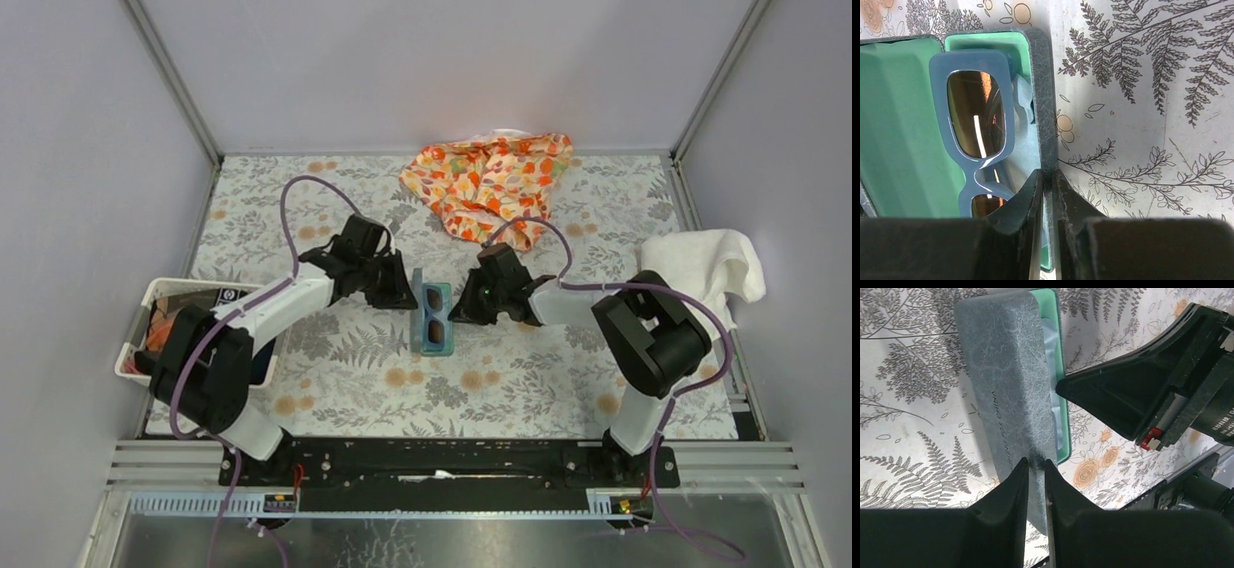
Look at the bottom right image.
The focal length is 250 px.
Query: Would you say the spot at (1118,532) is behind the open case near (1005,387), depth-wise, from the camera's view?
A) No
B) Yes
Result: A
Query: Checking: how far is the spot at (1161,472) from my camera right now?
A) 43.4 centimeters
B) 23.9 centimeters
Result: A
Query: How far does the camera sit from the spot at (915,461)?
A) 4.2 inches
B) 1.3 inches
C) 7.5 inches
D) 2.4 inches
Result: C
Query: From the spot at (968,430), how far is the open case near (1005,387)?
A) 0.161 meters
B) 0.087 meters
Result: B
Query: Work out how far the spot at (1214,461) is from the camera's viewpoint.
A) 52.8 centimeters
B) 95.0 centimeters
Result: A
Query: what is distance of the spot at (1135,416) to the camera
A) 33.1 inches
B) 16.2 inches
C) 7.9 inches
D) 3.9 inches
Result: C
